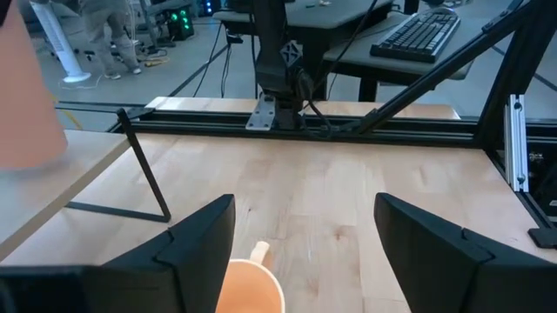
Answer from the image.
1. How far is the surface at <358, 289> from where the picture was taken? (Unit: inches)
About 12.2 inches from the camera.
2. what is distance of the surface at <333, 257> to the camera
(Unit: inches)
Its depth is about 13.5 inches.
3. The surface at <206, 106> — depth? (Unit: inches)
Roughly 27.0 inches.
4. Please tell me the depth of the surface at <305, 256> as seen from the camera. (Unit: inches)
13.7 inches.
